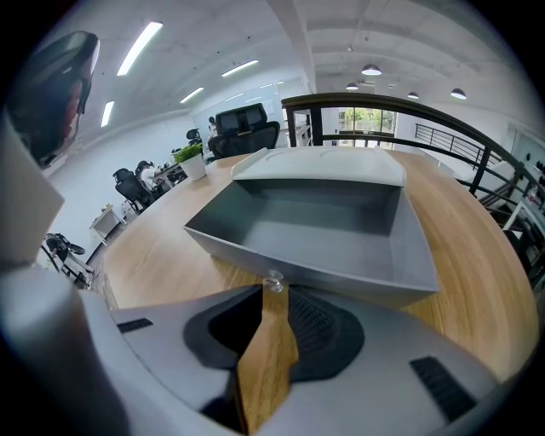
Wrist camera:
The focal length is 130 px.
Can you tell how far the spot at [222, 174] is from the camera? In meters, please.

0.492 m

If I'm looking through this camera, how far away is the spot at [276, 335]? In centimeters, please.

9.7 cm

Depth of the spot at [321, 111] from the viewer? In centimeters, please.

55.3 cm

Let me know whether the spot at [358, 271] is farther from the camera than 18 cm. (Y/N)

N

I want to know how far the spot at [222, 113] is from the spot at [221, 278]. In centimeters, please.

90.1 cm

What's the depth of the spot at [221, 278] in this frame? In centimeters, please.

14.9 cm

